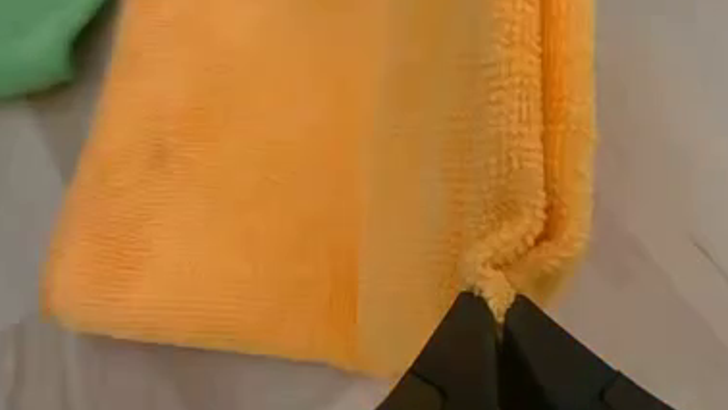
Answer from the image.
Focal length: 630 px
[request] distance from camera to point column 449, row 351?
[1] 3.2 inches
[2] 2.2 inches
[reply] [1] 3.2 inches
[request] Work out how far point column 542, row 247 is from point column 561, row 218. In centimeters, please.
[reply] 0.7 centimeters
